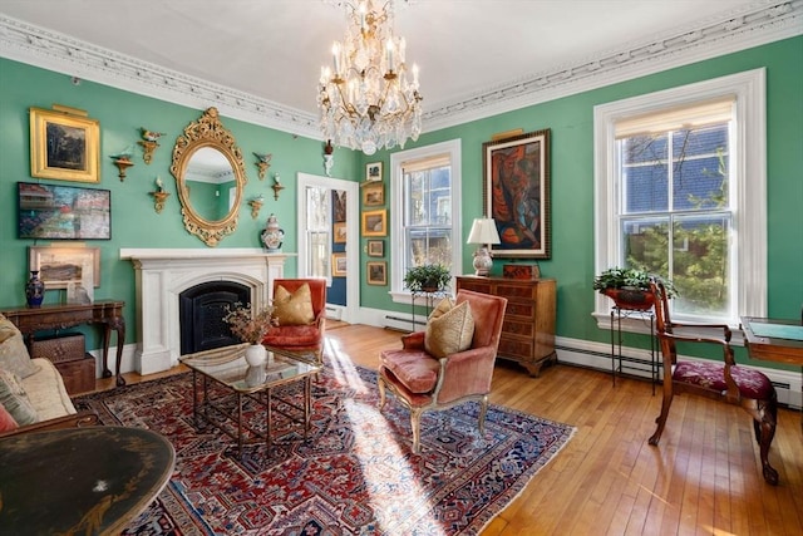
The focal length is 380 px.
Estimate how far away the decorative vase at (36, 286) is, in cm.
334.6
